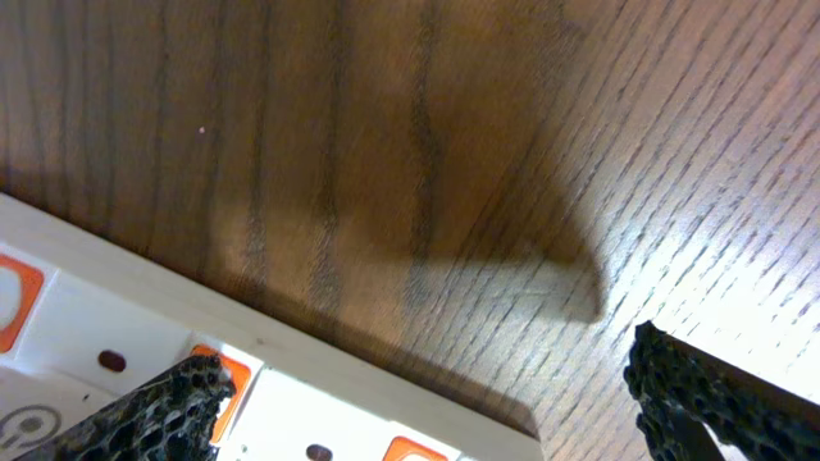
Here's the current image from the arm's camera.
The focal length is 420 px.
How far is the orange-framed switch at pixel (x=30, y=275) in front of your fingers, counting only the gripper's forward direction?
approx. 13 mm

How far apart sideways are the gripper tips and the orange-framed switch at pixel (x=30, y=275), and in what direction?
91 mm to the left

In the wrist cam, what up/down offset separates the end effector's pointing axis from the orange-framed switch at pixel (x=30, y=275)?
19 mm up

